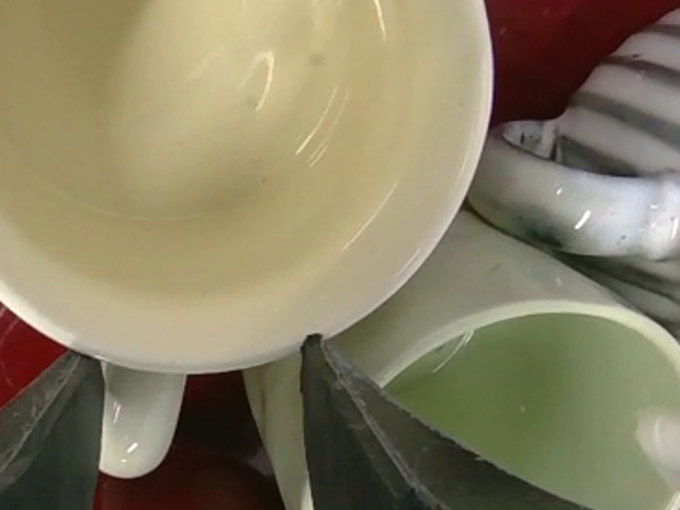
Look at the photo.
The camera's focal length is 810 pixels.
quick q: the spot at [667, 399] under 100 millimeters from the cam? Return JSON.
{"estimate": false}

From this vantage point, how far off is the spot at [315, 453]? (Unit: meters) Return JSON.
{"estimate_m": 0.126}

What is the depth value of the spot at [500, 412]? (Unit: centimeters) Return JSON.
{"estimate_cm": 23.1}

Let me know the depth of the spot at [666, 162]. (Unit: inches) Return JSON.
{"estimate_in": 7.3}

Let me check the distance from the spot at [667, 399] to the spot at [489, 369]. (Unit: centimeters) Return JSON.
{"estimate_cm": 6.2}

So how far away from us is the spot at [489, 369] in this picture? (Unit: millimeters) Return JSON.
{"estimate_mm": 237}

